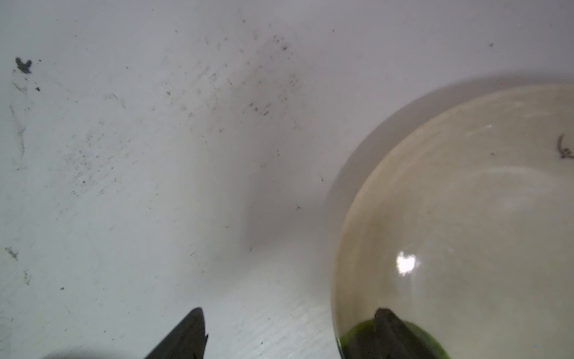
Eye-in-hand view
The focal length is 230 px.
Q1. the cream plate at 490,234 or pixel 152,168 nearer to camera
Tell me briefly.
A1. The nearer one is the cream plate at 490,234.

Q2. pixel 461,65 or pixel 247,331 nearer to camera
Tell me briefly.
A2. The nearer one is pixel 461,65.

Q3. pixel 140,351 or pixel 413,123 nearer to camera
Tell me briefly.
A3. The nearer one is pixel 413,123.

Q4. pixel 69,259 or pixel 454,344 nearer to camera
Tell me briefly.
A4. The nearer one is pixel 454,344.

